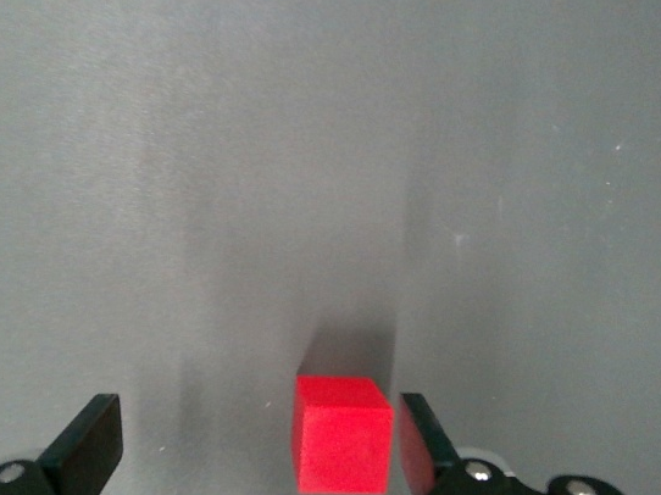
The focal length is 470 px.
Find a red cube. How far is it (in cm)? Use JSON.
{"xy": [342, 428], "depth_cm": 18.1}
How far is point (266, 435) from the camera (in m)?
0.215
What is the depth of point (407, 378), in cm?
21.8
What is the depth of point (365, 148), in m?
0.209
